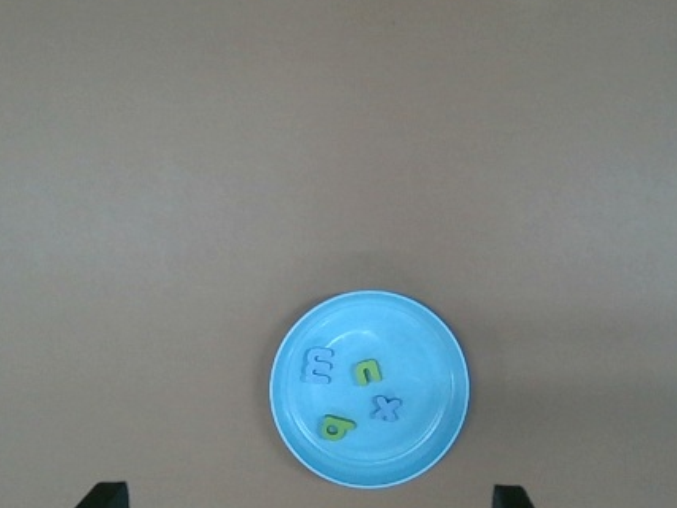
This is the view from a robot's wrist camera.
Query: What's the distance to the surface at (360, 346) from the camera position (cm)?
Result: ~62.8 centimeters
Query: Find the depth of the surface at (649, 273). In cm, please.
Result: ~64.4 centimeters
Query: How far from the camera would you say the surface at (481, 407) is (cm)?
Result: ~63.6 centimeters
